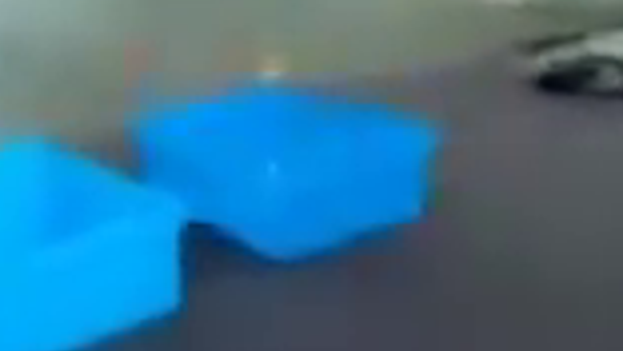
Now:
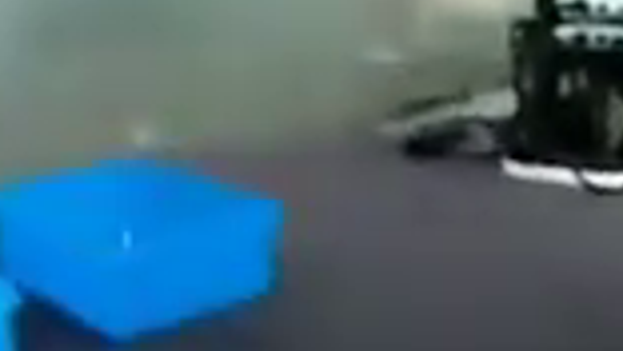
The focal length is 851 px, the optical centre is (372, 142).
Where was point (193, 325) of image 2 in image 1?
[345, 245]
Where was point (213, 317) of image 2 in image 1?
[364, 238]
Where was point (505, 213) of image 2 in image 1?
out of view
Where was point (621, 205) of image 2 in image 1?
out of view
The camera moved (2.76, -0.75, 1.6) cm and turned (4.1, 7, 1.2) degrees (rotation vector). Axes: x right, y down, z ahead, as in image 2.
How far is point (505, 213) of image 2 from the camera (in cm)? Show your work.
Match in image 1: out of view, so can't triangulate
Estimated depth ~ 68.4 cm
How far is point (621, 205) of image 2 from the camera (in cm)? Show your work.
Match in image 1: out of view, so can't triangulate
Estimated depth ~ 69.0 cm
